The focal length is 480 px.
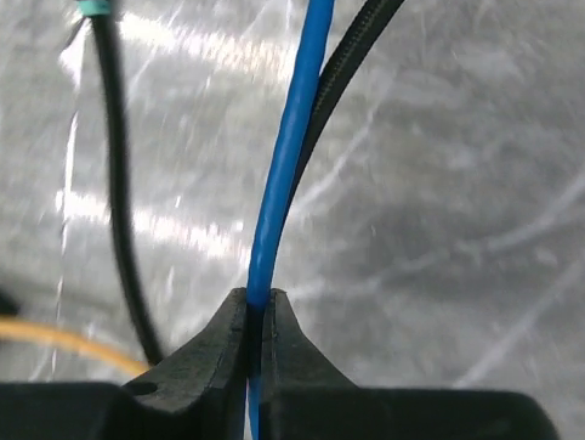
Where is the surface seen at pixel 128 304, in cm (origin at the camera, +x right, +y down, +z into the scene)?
(-7.6, 3.9, 21.7)

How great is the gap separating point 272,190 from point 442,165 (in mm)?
91

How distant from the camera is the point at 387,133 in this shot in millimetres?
183

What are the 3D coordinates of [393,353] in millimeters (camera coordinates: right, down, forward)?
(43, 57, 205)

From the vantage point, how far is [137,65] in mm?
190

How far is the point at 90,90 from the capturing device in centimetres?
19.5

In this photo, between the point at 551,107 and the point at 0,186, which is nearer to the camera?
the point at 551,107

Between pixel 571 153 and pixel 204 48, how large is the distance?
141mm

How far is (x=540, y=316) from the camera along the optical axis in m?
0.19

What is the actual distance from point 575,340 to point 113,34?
221mm

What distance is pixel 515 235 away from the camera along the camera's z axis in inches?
7.30

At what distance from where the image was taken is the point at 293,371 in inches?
3.26

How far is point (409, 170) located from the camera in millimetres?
185

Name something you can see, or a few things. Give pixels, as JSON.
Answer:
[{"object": "blue cable", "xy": [290, 135]}, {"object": "black cable", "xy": [117, 136]}]

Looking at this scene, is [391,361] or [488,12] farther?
[391,361]

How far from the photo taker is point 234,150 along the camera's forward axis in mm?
193

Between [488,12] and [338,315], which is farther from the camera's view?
[338,315]

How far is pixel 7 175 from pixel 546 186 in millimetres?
225
